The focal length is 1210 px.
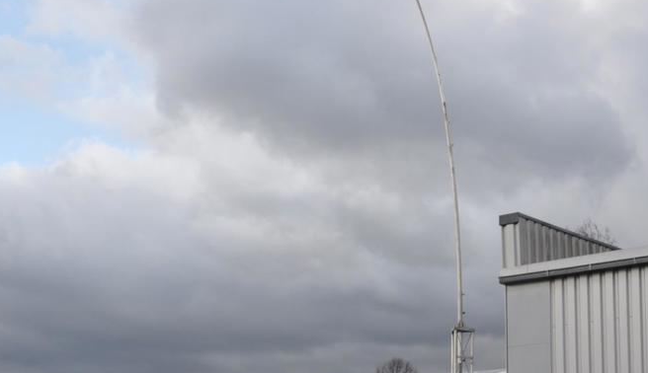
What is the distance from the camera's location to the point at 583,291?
19.9 metres

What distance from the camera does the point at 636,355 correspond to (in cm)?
1895

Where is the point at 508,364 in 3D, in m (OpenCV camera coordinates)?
(3.16, 3.05, 20.55)

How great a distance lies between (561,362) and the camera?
1996 centimetres

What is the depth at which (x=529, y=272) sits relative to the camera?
67.6 ft

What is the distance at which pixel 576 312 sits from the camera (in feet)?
65.5

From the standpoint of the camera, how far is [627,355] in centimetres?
1905

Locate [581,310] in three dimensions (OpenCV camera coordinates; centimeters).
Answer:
(428, 206, 1989)

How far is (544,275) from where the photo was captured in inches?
805

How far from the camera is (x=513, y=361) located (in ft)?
67.3

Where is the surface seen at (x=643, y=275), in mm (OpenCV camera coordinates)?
(5122, 1435, 19120)

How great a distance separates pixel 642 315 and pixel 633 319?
0.56ft

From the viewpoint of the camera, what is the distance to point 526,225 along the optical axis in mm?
21080
